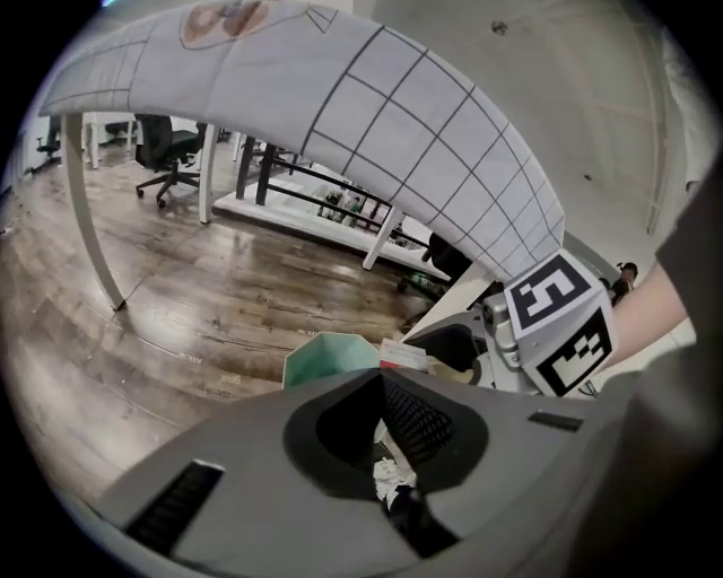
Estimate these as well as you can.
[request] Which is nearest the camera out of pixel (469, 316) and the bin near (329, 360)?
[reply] The nearer one is pixel (469, 316).
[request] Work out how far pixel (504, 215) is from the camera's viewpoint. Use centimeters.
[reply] I'd estimate 22.0 centimeters.
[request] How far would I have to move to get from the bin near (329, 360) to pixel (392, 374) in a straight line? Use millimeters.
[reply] It comes to 371 millimeters.
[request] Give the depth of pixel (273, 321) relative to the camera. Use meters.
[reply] Depth: 0.575 meters.
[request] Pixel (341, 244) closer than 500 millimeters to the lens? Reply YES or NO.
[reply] NO
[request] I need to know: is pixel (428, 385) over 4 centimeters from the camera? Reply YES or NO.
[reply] YES
